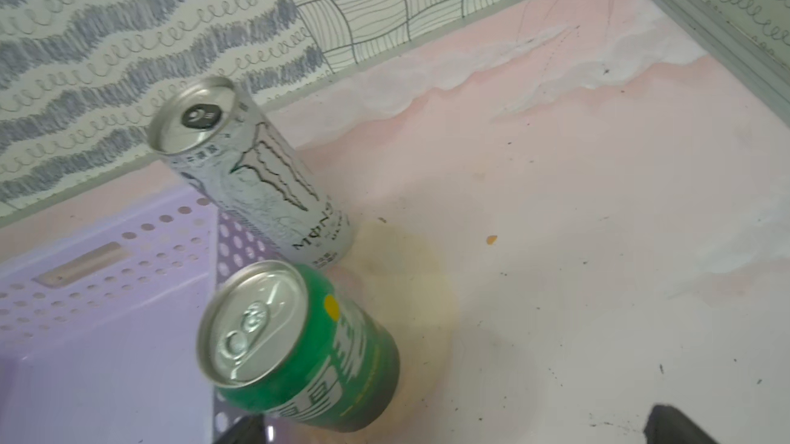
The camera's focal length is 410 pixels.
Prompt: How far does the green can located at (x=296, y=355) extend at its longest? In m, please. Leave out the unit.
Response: 0.114

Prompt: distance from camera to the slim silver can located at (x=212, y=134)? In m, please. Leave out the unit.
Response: 0.212

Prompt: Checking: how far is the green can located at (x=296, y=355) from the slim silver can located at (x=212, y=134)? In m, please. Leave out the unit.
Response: 0.117

